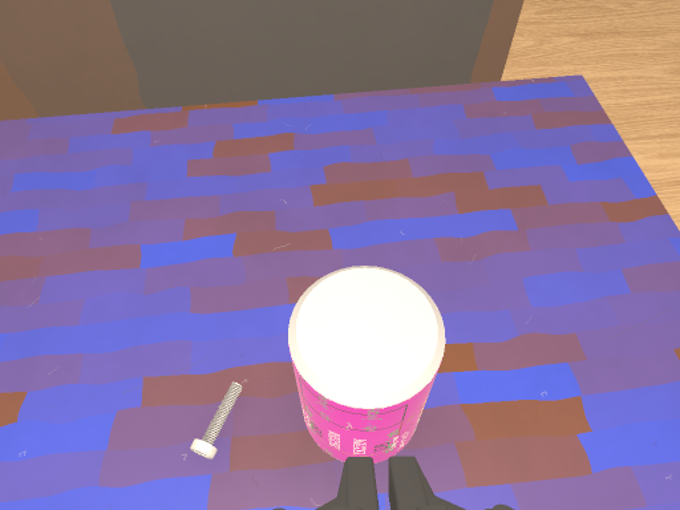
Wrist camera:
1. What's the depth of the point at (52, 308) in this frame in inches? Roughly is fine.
15 in
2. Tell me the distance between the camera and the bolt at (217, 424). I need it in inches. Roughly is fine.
12 in
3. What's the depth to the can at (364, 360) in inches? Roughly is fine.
9 in
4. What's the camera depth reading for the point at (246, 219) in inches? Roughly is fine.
16 in
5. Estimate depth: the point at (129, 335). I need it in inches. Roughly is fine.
14 in
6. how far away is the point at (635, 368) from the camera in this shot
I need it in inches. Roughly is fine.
13 in
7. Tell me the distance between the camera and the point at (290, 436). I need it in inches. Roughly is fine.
12 in
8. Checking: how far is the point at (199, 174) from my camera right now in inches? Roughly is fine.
18 in
